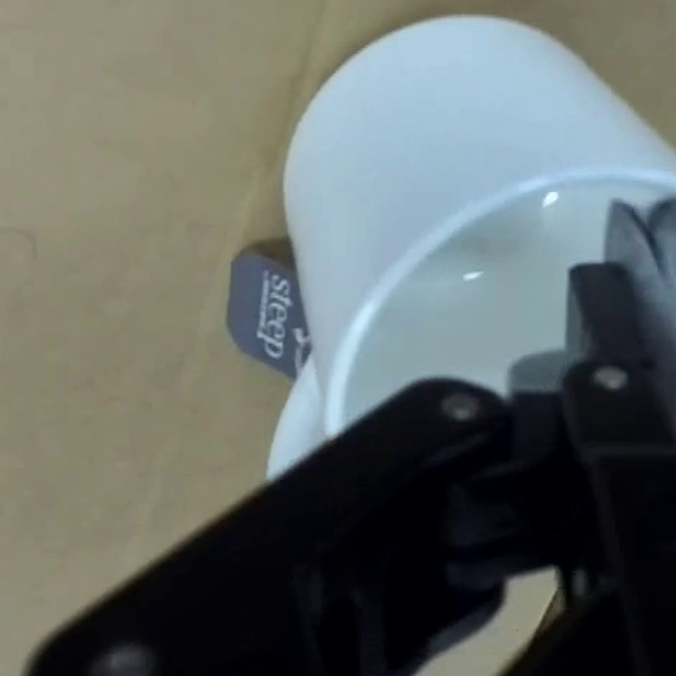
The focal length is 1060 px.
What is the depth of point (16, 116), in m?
0.220
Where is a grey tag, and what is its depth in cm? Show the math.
Position in the image: (263, 311)
Endpoints: (251, 245), (275, 370)
Span in the image = √((275 - 251)² + (370 - 245)²) = 127 px
True span ≈ 3.1 cm
Distance = focal length × true span / span in the image = 1060 × 3.1 / 127 = 25.9 cm
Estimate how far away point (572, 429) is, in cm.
11.7
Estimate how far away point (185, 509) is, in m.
0.279
